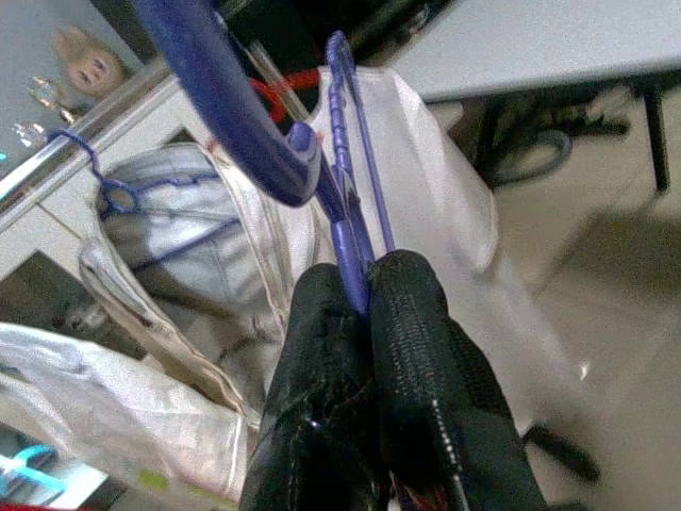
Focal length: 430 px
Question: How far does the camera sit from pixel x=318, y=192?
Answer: 81 millimeters

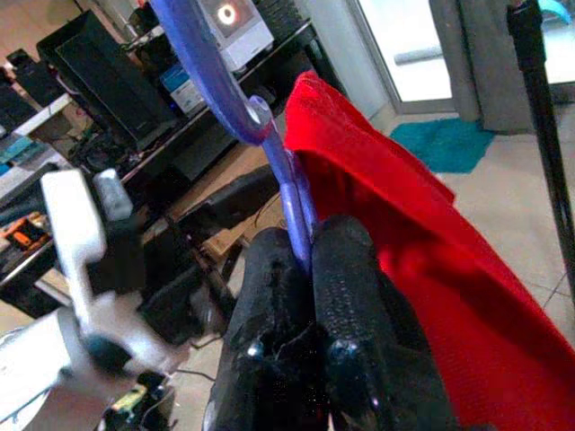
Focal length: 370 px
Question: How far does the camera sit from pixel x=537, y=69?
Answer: 447 millimeters

